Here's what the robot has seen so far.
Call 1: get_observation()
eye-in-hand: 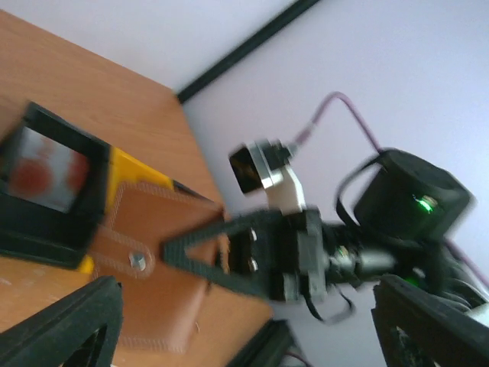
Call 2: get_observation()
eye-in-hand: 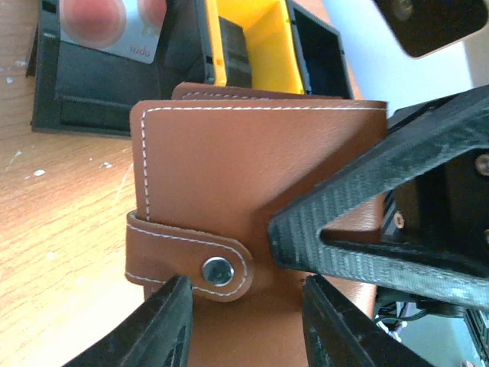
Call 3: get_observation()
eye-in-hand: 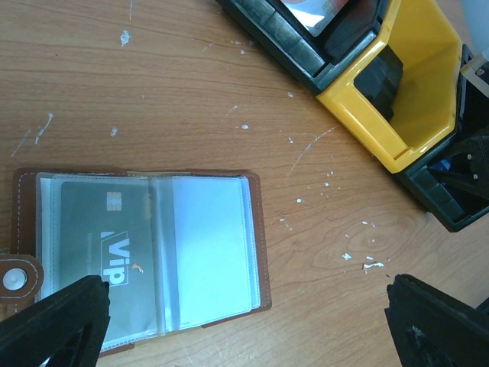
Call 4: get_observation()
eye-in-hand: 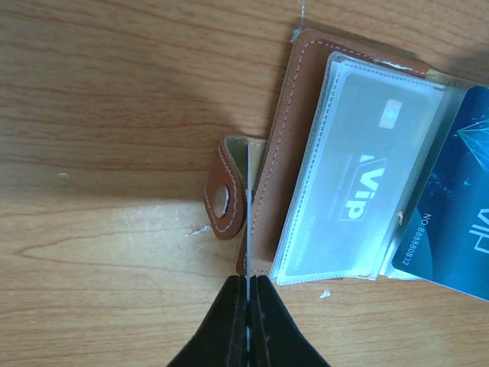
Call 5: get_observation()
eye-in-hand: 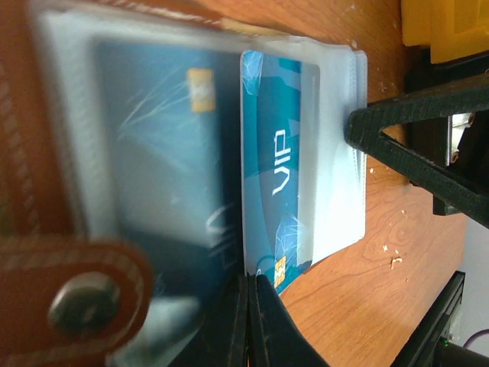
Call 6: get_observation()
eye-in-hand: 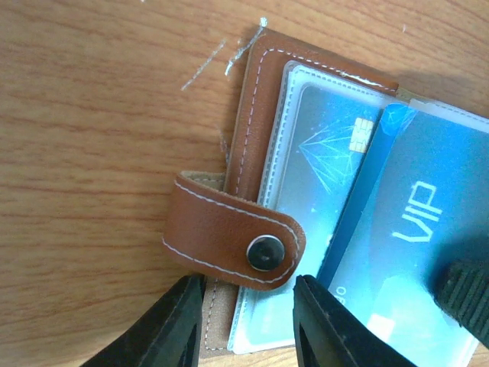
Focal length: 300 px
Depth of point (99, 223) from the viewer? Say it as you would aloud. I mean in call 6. Eight centimetres
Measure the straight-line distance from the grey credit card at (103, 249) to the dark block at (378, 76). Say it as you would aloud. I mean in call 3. Thirty-four centimetres
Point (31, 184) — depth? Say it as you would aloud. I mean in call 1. Thirty-eight centimetres
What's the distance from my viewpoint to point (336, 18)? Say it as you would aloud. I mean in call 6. Ten centimetres
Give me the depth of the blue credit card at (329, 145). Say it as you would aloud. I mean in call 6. Nine centimetres
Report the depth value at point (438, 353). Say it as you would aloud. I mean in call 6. Twelve centimetres
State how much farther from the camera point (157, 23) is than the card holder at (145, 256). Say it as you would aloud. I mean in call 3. Five centimetres
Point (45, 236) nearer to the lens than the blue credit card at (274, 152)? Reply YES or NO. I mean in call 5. YES
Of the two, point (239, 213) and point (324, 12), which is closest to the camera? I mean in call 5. Point (239, 213)
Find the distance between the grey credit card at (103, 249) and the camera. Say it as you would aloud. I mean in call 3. Sixteen centimetres
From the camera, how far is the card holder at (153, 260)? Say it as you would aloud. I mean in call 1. Twenty centimetres
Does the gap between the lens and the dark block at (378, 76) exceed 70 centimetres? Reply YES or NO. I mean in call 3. NO
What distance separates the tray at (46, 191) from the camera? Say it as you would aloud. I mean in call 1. Thirty-nine centimetres
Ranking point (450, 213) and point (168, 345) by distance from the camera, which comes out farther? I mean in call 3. Point (450, 213)
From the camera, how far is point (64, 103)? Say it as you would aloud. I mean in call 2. Twenty centimetres
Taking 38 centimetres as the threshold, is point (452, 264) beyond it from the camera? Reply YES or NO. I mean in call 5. YES
